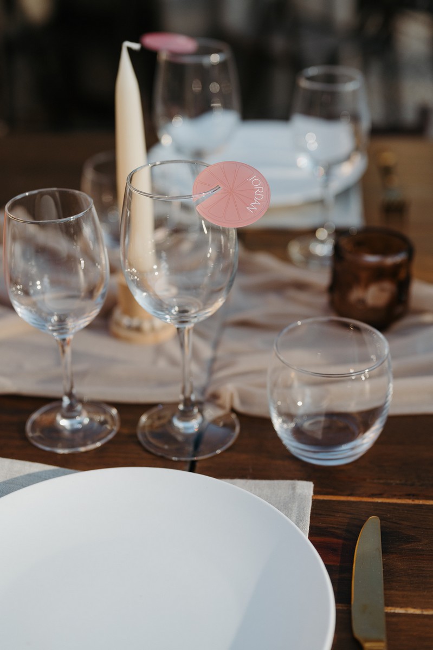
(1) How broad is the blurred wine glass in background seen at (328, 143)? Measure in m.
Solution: approximately 0.070 metres
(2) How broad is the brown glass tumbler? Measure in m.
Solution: approximately 0.068 metres
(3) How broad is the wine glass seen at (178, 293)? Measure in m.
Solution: approximately 0.070 metres
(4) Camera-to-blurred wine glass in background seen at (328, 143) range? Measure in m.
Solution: approximately 1.106 metres
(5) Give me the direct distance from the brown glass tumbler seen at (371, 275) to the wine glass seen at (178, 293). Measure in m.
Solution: approximately 0.204 metres
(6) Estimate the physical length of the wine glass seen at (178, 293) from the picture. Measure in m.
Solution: approximately 0.224 metres
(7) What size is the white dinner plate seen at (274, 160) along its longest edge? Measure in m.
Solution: approximately 0.228 metres
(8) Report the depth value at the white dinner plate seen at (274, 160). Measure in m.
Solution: approximately 1.261 metres
